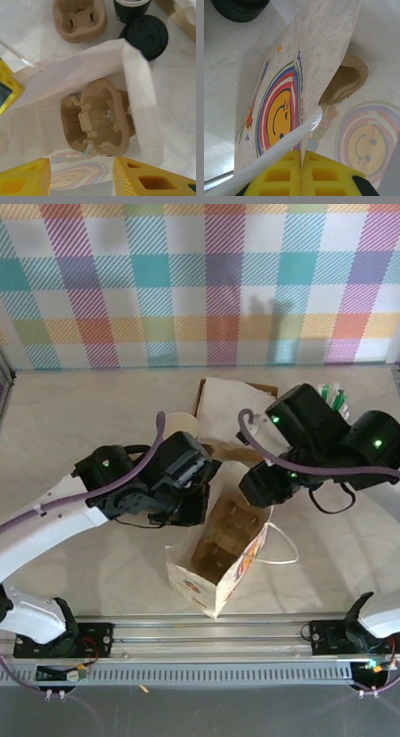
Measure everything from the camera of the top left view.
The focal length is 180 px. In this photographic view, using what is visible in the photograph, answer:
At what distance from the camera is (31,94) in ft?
0.596

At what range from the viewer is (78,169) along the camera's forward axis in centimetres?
35.6

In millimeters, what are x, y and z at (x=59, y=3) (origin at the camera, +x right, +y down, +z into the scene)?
(-80, -200, 371)

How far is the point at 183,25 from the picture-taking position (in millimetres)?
386

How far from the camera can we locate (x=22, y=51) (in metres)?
0.438

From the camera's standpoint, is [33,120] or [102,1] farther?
[33,120]

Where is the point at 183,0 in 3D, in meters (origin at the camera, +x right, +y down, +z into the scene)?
(0.160, -0.186, 0.359)

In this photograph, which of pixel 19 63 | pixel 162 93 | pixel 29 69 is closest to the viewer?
pixel 29 69

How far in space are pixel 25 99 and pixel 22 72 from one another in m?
0.037

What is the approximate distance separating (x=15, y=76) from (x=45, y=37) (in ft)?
1.025

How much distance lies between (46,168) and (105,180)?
303mm

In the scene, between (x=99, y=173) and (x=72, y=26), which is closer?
(x=99, y=173)

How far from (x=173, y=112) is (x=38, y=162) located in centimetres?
36.2

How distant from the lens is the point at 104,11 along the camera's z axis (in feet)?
1.150

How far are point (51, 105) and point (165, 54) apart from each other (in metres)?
0.276

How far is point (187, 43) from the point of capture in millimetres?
399

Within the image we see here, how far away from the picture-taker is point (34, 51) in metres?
0.434

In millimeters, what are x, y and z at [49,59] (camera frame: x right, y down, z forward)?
(-117, -93, 428)

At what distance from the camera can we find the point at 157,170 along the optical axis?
0.076 meters

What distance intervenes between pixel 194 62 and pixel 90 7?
9.86 inches

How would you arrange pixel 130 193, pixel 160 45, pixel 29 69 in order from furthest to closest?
1. pixel 160 45
2. pixel 29 69
3. pixel 130 193

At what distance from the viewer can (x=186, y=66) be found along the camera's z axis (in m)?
0.396
